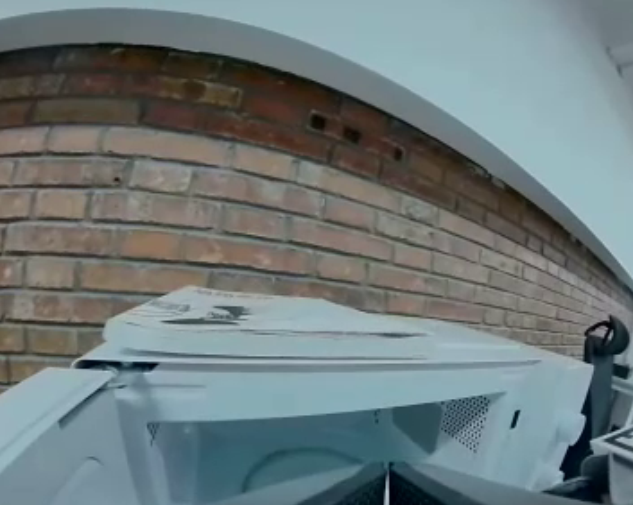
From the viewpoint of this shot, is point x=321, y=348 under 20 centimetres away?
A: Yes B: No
A
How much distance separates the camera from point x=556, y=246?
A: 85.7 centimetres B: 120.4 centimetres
A
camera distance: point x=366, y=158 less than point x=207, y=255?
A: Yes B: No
B
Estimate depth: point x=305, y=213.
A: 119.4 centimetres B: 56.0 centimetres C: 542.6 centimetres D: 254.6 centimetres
B
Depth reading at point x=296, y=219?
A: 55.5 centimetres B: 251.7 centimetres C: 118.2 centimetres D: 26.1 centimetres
A
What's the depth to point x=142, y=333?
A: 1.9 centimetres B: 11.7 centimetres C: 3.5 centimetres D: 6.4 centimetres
B
